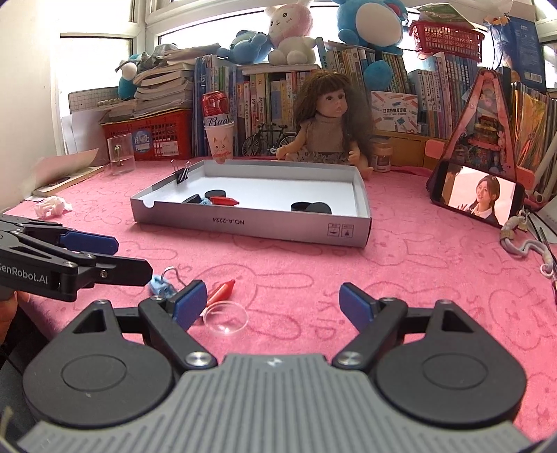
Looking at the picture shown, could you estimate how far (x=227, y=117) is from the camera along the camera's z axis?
2.004 ft

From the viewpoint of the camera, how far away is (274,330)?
0.17m

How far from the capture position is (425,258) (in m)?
0.24

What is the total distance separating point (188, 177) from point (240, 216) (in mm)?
224

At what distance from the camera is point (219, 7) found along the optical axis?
2.258 feet

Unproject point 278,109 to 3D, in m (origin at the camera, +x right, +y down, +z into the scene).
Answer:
(0.009, -0.304, 0.657)

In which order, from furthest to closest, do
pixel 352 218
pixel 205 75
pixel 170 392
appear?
pixel 205 75
pixel 352 218
pixel 170 392

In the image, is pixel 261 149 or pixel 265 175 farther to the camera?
pixel 261 149

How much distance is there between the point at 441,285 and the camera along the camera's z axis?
0.655ft

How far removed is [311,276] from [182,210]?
169mm

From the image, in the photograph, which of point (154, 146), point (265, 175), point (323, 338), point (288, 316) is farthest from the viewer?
point (154, 146)

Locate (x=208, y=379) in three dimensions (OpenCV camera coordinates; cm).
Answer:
(-1.5, 3.4, 4.8)

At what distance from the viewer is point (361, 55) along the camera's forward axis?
55.0 centimetres

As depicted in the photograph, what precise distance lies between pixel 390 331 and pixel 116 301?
214 mm

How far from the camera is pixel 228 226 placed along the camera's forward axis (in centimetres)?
28.9

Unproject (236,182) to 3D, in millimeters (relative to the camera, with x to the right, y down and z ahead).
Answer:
(-70, -72, 471)

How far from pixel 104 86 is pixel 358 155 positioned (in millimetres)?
930

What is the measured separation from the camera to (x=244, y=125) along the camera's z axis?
0.68 m

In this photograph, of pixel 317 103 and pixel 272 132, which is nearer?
pixel 317 103

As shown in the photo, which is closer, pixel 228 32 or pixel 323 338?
pixel 323 338

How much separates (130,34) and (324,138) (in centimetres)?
93.5

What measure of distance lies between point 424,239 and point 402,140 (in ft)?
1.20

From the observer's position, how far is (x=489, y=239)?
264 millimetres
